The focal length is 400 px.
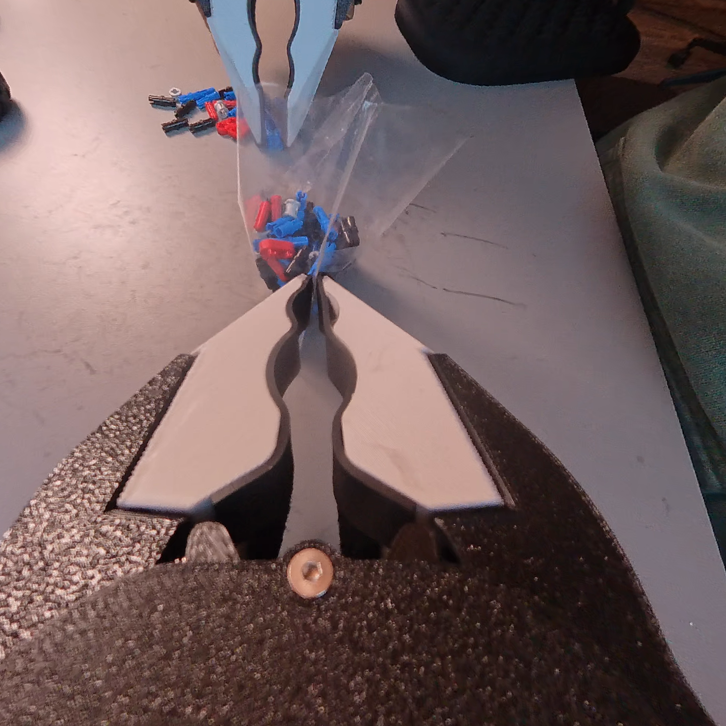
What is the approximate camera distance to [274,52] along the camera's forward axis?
0.849ft

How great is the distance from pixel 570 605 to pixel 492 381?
139mm

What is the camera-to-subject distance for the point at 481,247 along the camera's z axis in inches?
8.70

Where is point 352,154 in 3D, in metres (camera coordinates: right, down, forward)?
(-0.008, -0.126, 0.225)

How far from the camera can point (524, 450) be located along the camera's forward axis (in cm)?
8.0

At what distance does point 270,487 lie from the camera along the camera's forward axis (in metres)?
0.071

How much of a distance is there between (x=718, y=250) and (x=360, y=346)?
0.617ft

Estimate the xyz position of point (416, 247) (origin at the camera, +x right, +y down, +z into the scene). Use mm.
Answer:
(27, -65, 215)

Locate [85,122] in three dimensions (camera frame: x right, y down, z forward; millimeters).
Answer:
(-169, -146, 208)

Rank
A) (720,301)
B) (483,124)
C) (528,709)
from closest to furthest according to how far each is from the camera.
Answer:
1. (528,709)
2. (720,301)
3. (483,124)

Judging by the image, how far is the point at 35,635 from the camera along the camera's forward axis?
0.049 metres

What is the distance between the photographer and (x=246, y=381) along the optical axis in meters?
0.088

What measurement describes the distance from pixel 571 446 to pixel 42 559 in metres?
0.188

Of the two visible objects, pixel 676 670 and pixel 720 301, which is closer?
pixel 676 670

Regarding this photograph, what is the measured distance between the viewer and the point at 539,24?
28.1 centimetres

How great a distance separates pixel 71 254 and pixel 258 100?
12.8 cm

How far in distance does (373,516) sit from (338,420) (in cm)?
1.9

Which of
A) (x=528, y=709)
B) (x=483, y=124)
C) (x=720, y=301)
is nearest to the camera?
(x=528, y=709)

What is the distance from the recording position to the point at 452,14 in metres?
0.273

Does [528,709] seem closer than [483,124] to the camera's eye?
Yes

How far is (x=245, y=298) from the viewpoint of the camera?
0.186m

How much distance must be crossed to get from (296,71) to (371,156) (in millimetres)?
64
